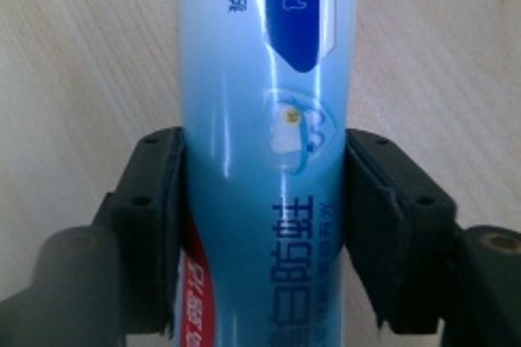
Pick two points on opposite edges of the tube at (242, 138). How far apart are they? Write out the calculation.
True span ≈ 2.8 cm
Opposite edges: (186, 138), (345, 139)
Apparent span = √((345 - 186)² + (139 - 138)²) = 159 px
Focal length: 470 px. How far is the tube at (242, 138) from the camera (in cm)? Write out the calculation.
Depth = focal length · true span / apparent span = 470 · 2.8 / 159 = 8.3 cm
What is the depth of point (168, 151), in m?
0.086
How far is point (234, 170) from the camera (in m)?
0.079
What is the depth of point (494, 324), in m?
0.056
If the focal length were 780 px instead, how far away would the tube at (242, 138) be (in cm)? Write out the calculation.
Depth = focal length · true span / apparent span = 780 · 2.8 / 159 = 13.7 cm
